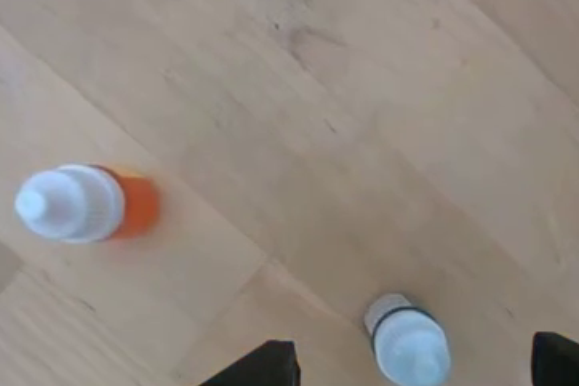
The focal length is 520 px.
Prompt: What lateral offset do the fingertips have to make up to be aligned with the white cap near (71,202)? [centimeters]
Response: From here, 7cm left.

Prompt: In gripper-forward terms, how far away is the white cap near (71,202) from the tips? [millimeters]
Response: About 8mm along the axis.

